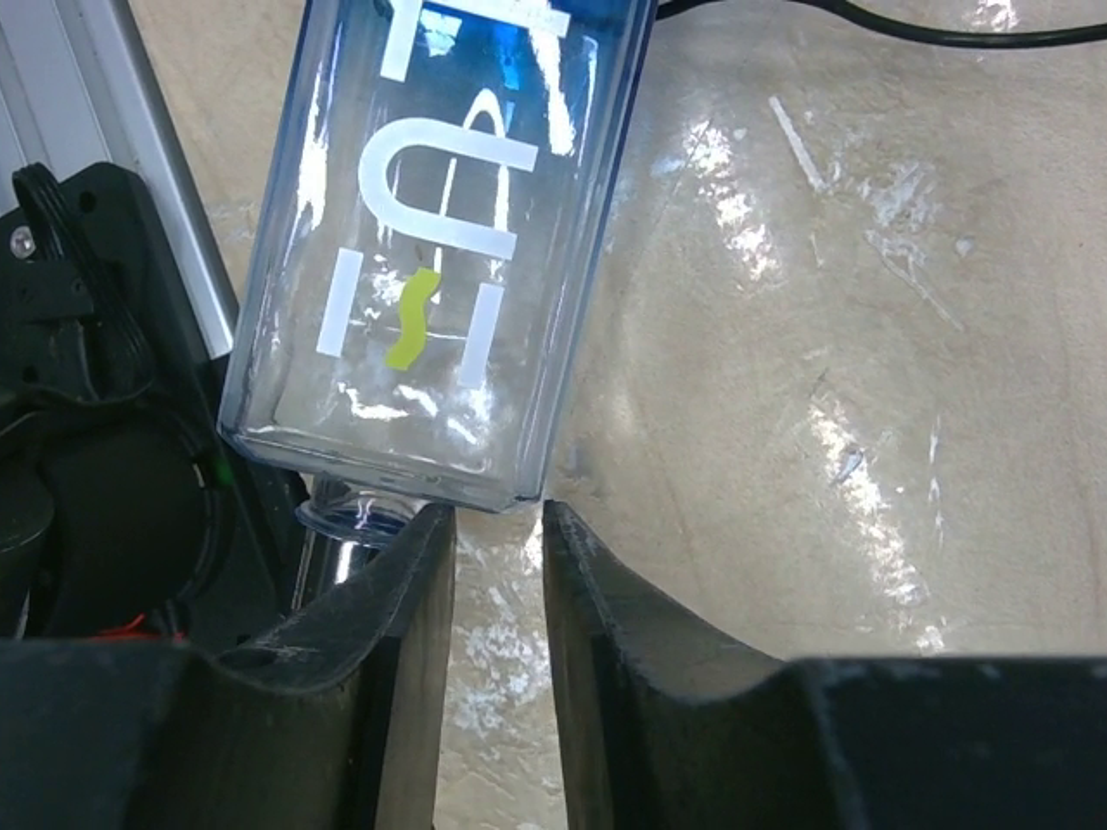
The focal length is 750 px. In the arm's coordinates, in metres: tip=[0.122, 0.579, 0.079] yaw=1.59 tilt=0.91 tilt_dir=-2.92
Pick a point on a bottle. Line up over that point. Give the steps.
Bottle: at (457, 104)
Where the gripper would land: (547, 534)
Error right in the picture ~ 0.001 m
Error up in the picture ~ 0.080 m
Picture right, in the arm's axes = (cos(yaw), sin(yaw)) = (cos(1.59), sin(1.59)) = (-0.019, 1.000)
Picture up, in the arm's axes = (-sin(yaw), cos(yaw)) = (-1.000, -0.019)
Move = error right * picture right + error up * picture up = 0.001 * (-0.019, 1.000) + 0.080 * (-1.000, -0.019) = (-0.080, -0.001) m
New position = tip + move = (0.122, 0.579) + (-0.080, -0.001) = (0.042, 0.578) m
Length of the move = sqrt((-0.080)**2 + (-0.001)**2) = 0.080 m
Lined up before moving (within 0.02 m)? 0.080 >= 0.02, so no
